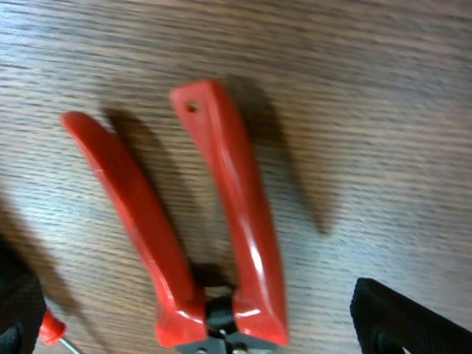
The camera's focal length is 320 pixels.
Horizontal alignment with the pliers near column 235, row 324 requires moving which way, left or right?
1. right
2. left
1

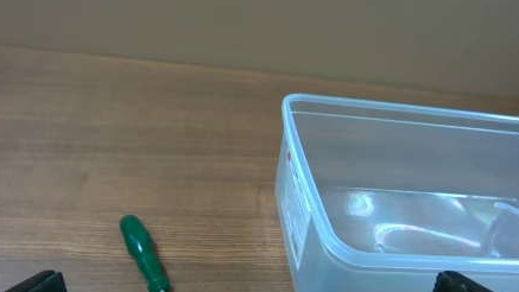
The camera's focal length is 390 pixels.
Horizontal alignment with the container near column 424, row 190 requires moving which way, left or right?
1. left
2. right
2

